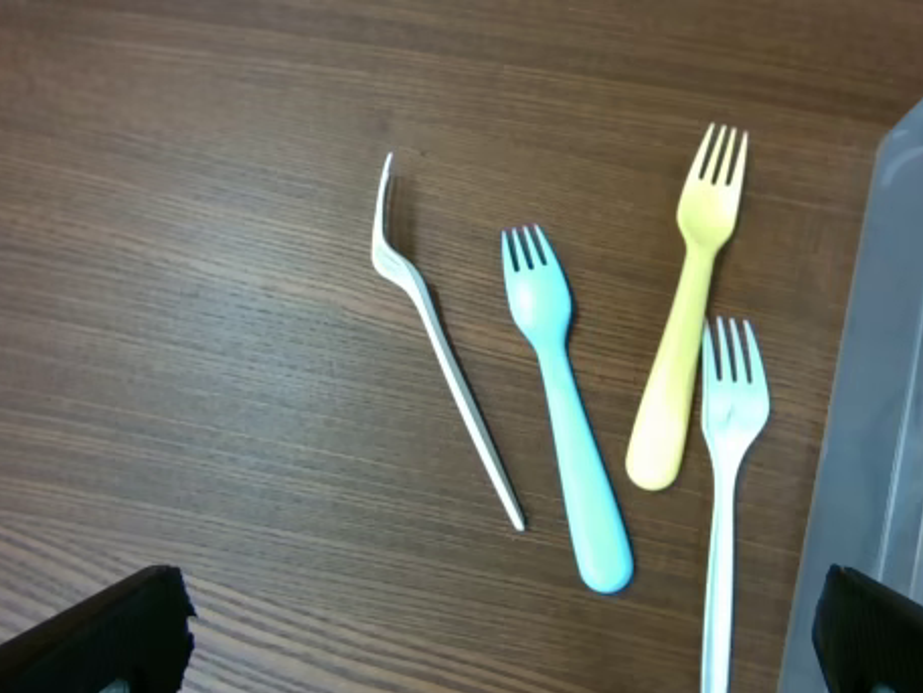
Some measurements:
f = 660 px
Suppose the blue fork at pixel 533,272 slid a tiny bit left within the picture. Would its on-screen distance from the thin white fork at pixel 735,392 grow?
Yes.
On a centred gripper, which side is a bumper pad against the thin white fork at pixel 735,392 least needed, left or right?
Left.
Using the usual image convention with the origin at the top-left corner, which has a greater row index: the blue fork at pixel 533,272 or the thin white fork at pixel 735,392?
The thin white fork.
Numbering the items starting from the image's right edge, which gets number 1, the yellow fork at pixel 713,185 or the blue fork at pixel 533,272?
The yellow fork.
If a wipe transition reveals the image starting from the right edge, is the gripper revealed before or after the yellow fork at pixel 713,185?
After.
